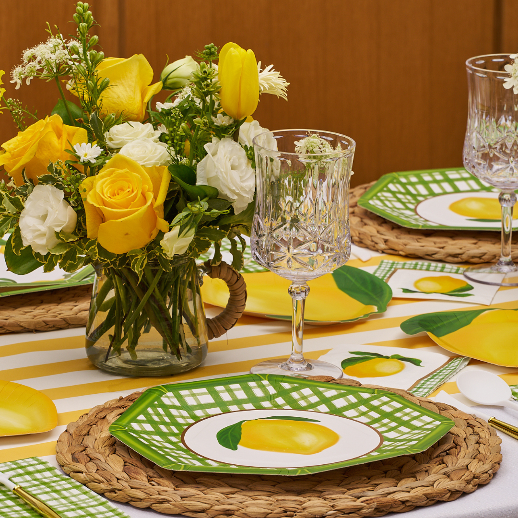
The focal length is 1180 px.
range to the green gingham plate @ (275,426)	89.5 cm.
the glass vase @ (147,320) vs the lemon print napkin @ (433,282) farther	The lemon print napkin.
